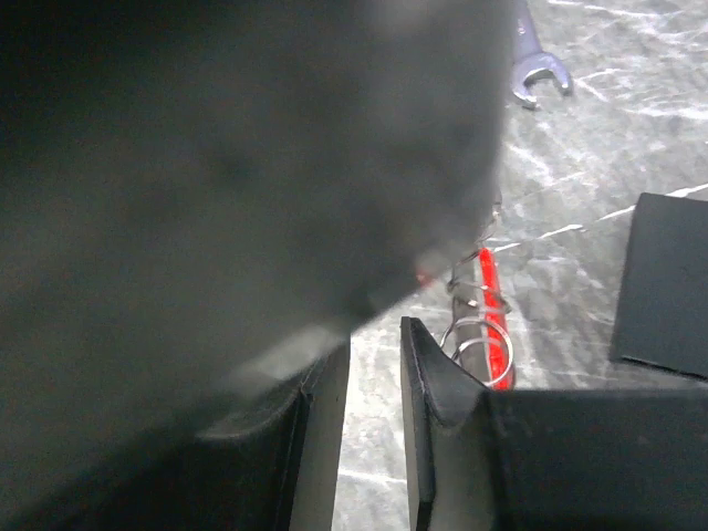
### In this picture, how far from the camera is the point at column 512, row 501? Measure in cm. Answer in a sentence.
The point at column 512, row 501 sits 3.0 cm from the camera.

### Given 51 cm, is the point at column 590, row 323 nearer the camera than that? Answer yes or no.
yes

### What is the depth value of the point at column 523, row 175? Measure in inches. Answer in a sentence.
The point at column 523, row 175 lies at roughly 12.9 in from the camera.

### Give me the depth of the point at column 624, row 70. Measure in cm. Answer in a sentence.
Looking through the camera, the point at column 624, row 70 is about 32.9 cm away.

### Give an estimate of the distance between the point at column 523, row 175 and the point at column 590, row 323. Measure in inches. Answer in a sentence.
The vector from the point at column 523, row 175 to the point at column 590, row 323 has a length of 4.4 in.

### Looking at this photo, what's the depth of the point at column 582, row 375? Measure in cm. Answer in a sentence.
Seen from the camera, the point at column 582, row 375 lies at a depth of 27.1 cm.

